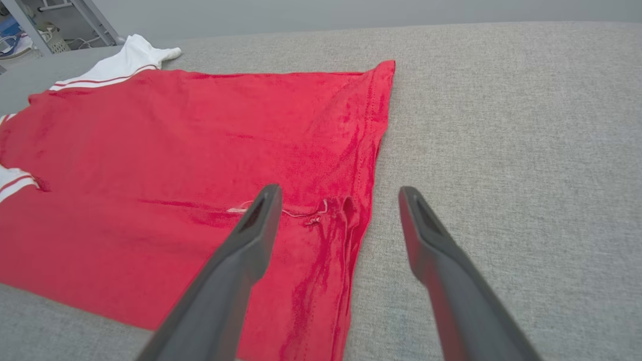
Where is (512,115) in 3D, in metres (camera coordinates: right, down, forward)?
(0.145, -0.049, 0.217)

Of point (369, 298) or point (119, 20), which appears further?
point (119, 20)

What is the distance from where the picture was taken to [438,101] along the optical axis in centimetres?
23.9

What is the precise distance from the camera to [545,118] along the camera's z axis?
21.0 centimetres

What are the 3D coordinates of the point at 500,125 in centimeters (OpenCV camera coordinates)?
(13.4, -4.1, 21.4)

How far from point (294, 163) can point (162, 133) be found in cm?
14.3

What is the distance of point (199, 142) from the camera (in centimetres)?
26.1

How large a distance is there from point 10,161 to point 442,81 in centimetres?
45.5

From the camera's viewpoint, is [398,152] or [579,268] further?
[398,152]

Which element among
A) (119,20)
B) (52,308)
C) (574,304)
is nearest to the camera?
(574,304)

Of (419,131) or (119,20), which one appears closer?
(419,131)

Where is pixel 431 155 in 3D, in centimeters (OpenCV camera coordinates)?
(8.0, -1.8, 21.0)

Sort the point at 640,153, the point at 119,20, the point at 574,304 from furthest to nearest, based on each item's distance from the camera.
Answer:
the point at 119,20
the point at 640,153
the point at 574,304

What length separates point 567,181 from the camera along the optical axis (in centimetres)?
18.2

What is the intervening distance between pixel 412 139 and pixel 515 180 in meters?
0.07

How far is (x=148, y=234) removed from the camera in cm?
22.1

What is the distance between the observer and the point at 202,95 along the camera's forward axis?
0.30 meters

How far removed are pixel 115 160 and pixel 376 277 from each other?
255 millimetres

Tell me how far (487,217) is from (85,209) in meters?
0.31

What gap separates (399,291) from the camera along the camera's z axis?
0.17 m

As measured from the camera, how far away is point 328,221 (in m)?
0.19

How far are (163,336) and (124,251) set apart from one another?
0.20m

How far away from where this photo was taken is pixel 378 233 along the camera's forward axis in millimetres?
187
